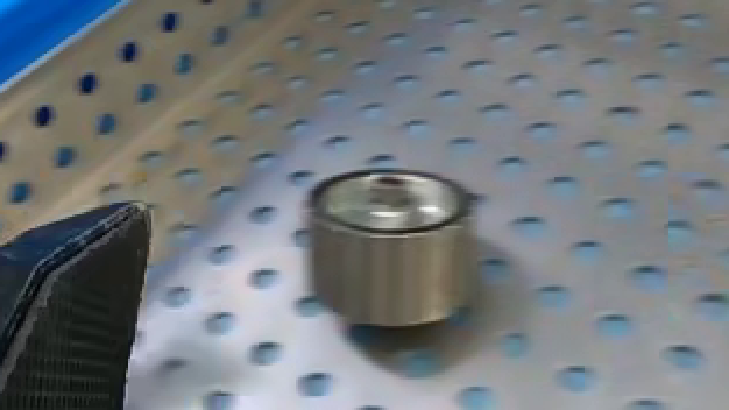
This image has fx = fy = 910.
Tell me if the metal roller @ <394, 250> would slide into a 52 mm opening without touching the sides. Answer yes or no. Yes.
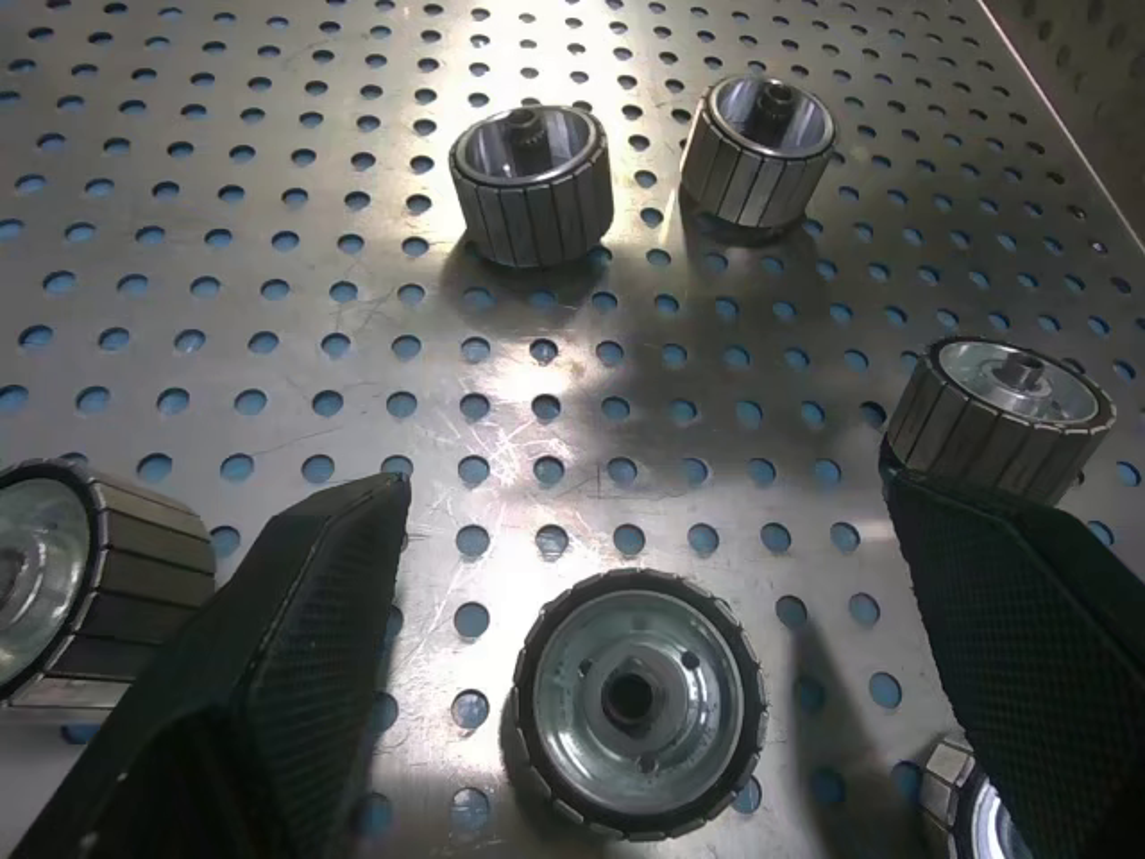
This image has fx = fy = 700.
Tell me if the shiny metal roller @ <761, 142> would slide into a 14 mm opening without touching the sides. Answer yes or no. No.
